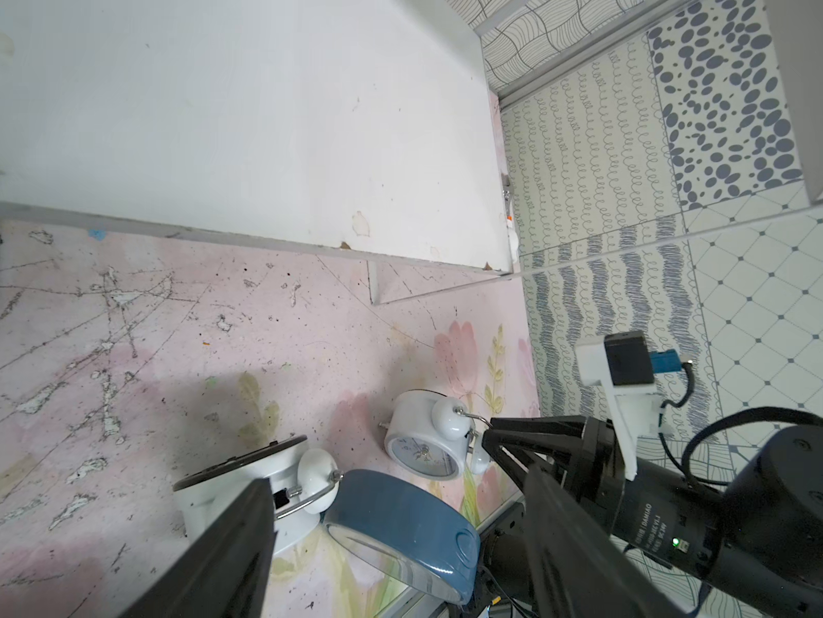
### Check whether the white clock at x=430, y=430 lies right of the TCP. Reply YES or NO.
YES.

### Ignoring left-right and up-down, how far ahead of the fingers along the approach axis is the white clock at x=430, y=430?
Roughly 16.9 cm ahead of the tips.

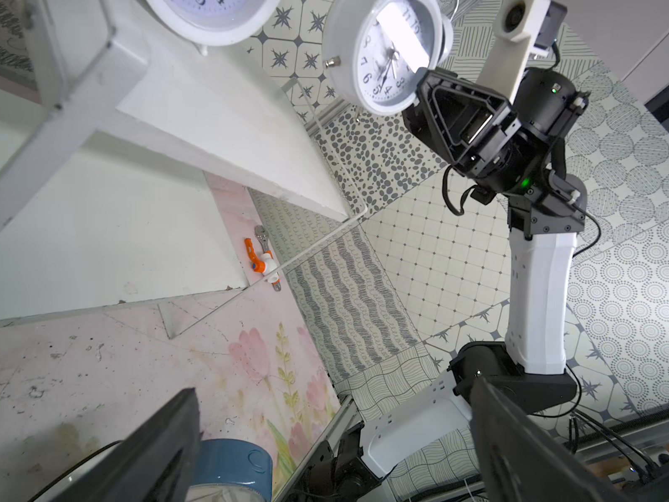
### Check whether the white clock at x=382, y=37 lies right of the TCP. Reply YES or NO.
YES.

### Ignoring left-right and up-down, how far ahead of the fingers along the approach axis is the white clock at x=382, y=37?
Roughly 17.8 cm ahead of the tips.

